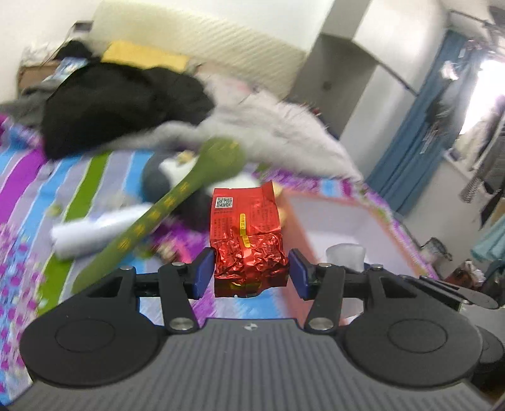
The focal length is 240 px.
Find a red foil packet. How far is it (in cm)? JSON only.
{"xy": [246, 237], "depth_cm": 16.3}
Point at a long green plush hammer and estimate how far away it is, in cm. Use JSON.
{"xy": [221, 159], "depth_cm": 47.9}
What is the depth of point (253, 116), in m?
1.05
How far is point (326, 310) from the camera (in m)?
0.07
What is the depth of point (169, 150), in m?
0.65
